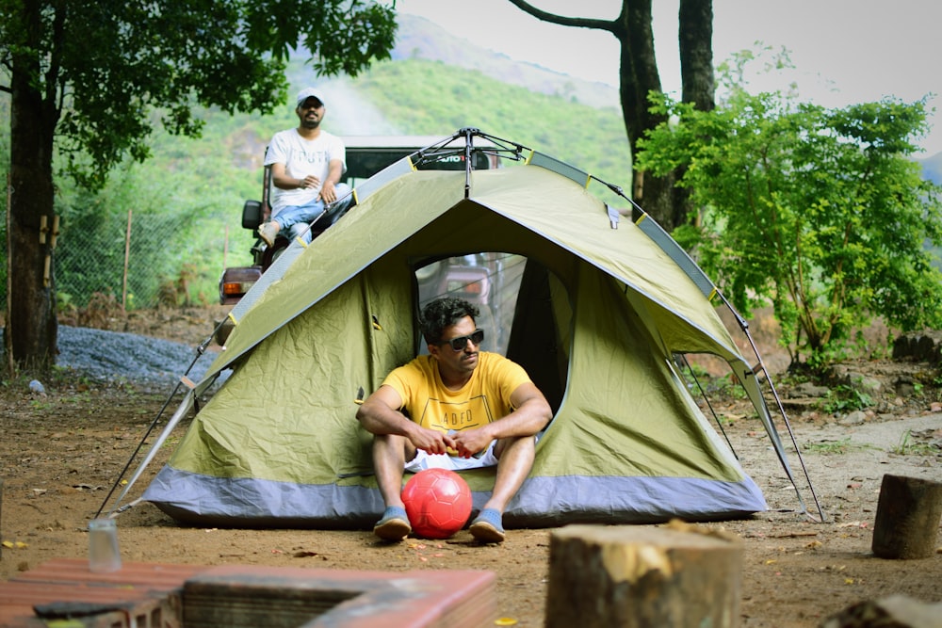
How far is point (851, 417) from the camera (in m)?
7.492
